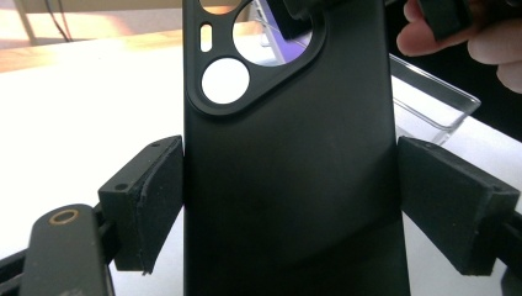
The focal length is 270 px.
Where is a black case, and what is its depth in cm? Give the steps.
Pixel: (294, 232)
Edges: (186, 148), (395, 148)
Apparent span = 395 - 186 = 209 px
Physical span ≈ 7.4 cm
Distance from the camera = focal length · physical span / apparent span = 270 · 7.4 / 209 = 9.6 cm
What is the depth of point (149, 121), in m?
0.270
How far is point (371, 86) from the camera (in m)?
0.094
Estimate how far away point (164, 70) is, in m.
0.341
